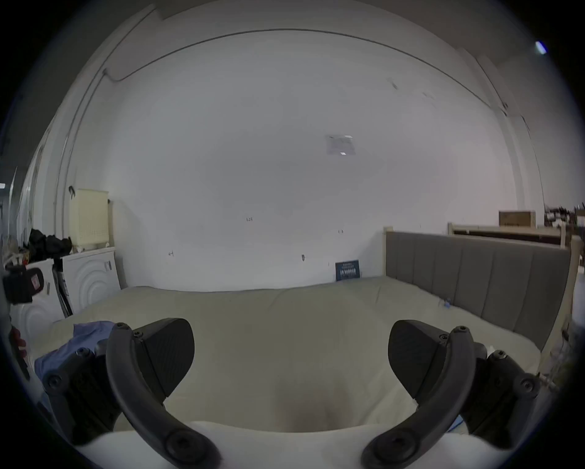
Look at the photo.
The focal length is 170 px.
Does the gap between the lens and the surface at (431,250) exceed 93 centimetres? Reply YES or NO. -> NO
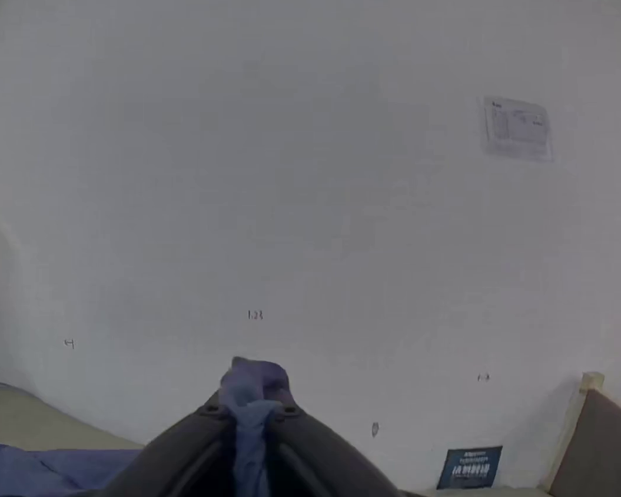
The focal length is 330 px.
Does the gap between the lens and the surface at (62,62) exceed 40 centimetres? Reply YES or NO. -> YES
